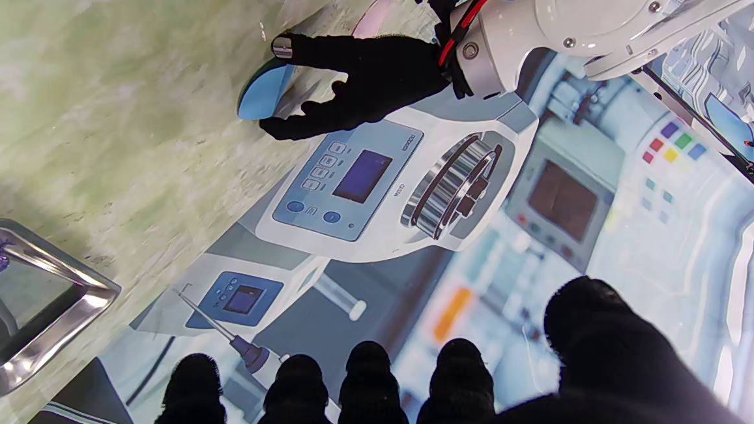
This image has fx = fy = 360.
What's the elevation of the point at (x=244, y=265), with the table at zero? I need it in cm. 5.2 centimetres.
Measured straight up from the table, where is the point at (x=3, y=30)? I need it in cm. 0.0 centimetres.
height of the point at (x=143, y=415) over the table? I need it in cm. 9.4 centimetres.
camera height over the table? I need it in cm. 13.9 centimetres.
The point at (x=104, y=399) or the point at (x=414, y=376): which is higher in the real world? The point at (x=414, y=376).
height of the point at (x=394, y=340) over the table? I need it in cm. 33.2 centimetres.
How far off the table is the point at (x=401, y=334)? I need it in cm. 33.6 centimetres.
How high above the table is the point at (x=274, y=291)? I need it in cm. 11.8 centimetres.
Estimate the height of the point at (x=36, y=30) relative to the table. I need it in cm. 0.0 centimetres.
